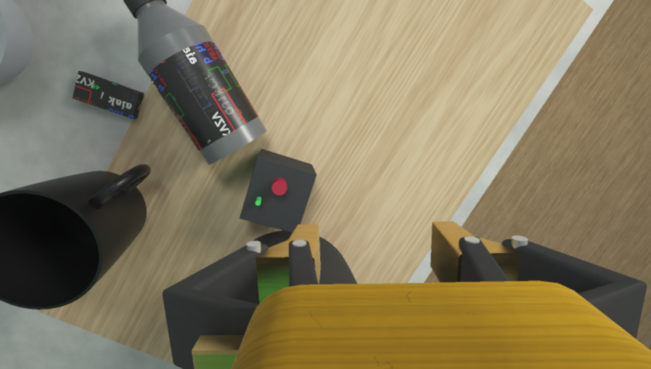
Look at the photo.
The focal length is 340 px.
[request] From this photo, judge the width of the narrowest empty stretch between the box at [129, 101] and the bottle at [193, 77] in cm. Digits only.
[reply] 2.7
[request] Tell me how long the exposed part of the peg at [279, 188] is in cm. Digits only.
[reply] 1.2
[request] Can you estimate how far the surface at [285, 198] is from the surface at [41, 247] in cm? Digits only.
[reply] 22.6
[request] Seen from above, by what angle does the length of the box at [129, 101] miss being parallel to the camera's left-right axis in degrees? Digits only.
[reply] 20
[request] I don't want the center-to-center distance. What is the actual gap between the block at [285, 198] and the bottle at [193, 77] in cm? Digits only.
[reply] 1.4
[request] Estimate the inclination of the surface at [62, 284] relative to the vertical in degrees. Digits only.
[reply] 3
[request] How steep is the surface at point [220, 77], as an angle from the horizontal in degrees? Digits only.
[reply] 47
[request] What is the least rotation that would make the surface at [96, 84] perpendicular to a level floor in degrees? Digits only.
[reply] 90
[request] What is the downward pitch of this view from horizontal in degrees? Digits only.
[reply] 75
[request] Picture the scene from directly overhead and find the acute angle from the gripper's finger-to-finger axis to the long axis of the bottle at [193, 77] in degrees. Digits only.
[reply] 63
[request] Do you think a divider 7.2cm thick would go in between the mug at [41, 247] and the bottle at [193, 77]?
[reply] nope
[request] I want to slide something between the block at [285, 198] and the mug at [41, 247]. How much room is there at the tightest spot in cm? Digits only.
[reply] 8.6
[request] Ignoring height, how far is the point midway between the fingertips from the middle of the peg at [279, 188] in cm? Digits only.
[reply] 4.4
